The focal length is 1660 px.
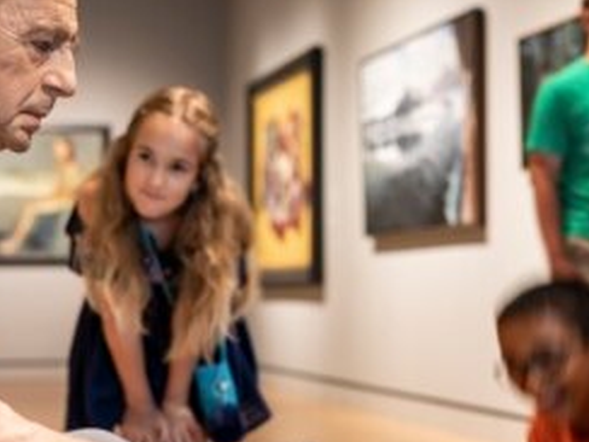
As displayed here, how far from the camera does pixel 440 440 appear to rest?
25.1 ft

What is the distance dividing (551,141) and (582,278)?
38cm

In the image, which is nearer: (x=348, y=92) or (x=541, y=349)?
(x=541, y=349)

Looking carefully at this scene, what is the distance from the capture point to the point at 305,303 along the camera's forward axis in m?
11.0

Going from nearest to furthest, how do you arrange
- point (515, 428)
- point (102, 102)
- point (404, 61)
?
point (102, 102)
point (515, 428)
point (404, 61)

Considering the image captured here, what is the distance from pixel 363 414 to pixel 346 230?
1.30 meters

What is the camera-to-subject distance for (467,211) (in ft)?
25.9

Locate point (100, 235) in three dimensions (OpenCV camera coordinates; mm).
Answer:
(-370, 28, 3174)

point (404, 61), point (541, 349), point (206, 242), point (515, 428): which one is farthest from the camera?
point (404, 61)

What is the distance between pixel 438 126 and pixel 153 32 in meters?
3.69

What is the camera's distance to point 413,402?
8567mm

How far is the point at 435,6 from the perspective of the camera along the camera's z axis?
8.54 meters

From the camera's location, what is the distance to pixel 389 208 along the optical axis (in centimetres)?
911

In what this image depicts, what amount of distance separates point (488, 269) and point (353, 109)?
257 cm

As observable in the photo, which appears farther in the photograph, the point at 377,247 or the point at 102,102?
the point at 377,247

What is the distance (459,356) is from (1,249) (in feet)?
10.6

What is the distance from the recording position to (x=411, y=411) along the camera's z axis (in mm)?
8580

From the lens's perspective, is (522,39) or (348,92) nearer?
(522,39)

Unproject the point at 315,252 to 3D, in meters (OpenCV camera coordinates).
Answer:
(0.13, 0.20, 10.62)

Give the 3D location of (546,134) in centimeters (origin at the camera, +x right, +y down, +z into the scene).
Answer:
(59, -20, 389)

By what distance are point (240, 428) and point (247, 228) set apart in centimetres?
43

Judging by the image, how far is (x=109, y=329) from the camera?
323cm

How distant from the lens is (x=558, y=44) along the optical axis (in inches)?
272
